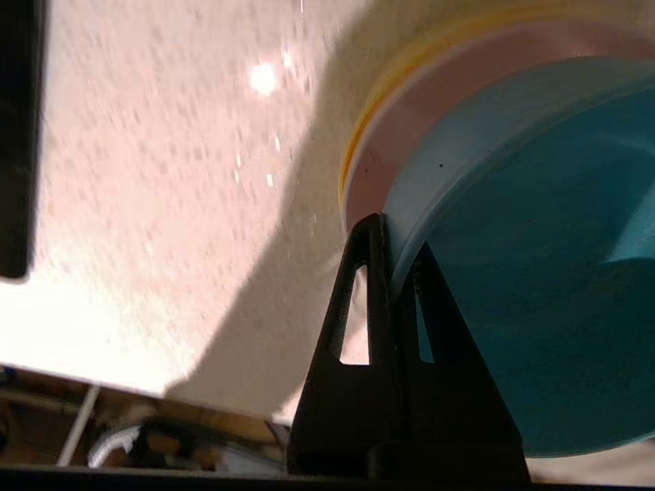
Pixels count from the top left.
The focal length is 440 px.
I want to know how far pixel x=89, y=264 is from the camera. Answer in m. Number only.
0.252
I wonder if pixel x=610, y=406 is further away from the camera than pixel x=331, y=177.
nope
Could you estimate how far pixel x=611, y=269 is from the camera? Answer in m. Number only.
0.161
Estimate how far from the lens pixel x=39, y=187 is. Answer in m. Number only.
0.218
